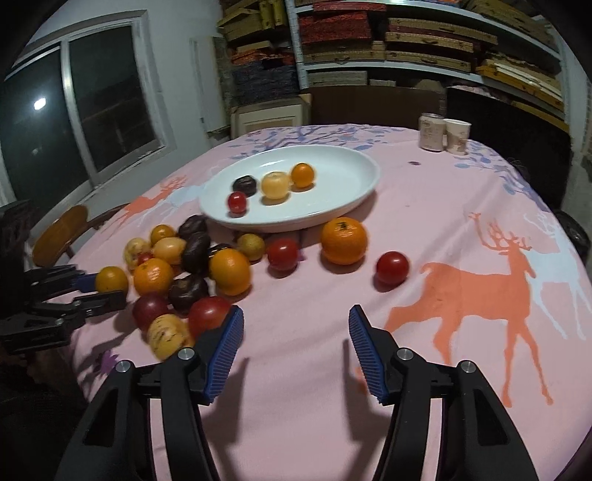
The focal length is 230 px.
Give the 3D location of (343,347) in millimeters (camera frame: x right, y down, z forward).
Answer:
(31, 64, 143)

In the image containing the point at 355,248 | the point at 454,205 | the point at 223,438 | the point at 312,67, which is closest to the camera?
the point at 223,438

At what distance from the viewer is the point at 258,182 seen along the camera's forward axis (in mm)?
362

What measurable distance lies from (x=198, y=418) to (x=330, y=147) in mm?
416

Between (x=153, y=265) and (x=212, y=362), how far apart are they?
16.2 cm

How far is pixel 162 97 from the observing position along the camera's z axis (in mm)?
1029

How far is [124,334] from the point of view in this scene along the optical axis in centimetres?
16.6

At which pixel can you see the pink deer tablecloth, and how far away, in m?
(463, 296), 0.157 m

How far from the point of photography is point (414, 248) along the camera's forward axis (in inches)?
8.13

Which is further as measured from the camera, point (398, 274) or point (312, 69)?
point (312, 69)

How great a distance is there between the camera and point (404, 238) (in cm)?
22.1

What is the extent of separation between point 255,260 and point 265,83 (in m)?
1.738

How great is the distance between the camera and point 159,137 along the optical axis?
3.945 ft

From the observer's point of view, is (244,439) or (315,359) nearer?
(244,439)

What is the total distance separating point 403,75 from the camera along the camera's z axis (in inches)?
38.82

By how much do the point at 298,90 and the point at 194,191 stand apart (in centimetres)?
141.9

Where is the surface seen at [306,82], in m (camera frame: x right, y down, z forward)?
(0.061, -1.157, 1.236)

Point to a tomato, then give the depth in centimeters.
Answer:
(392, 267), 17.0 centimeters

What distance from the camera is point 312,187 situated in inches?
12.71
